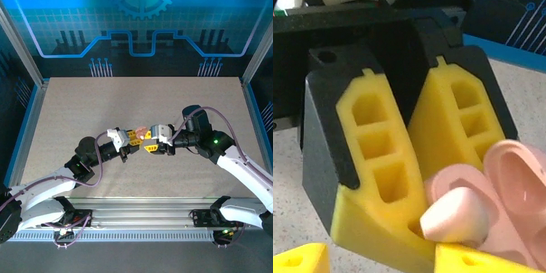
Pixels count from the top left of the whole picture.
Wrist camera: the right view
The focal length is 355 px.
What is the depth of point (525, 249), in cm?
9.7
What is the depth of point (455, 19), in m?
0.154
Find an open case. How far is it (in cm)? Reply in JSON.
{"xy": [542, 207], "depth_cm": 9.6}
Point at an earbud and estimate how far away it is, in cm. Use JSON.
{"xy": [455, 214], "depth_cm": 8.4}
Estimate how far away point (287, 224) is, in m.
0.379
